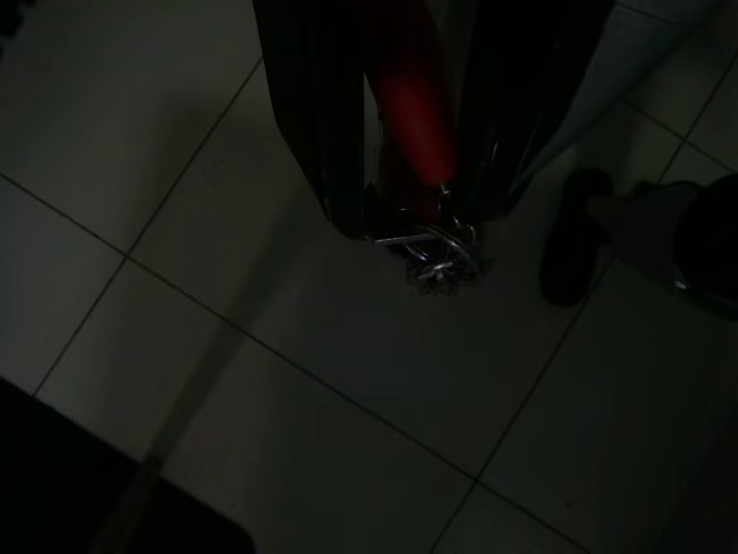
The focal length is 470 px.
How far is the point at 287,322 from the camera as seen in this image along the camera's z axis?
68.2 centimetres

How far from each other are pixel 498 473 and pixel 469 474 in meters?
0.040

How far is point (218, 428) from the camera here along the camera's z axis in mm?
673

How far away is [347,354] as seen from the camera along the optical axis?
67.9cm

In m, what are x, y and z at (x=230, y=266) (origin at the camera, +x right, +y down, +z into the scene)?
(-0.205, -0.009, 0.687)

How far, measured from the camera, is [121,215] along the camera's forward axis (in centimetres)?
69.3

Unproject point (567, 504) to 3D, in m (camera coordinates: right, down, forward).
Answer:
(0.275, 0.322, 0.643)

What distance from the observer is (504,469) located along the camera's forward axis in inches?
25.76

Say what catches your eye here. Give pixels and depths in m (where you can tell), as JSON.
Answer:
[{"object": "floor tiles", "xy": [173, 173], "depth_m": 0.693}, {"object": "keys", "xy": [430, 248]}]

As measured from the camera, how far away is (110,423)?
682 millimetres

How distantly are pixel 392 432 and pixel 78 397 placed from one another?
18.15 inches

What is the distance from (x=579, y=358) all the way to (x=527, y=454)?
0.152m

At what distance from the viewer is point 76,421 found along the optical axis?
2.204 ft

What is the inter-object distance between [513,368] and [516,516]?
0.200 meters

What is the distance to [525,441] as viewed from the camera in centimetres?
65.8
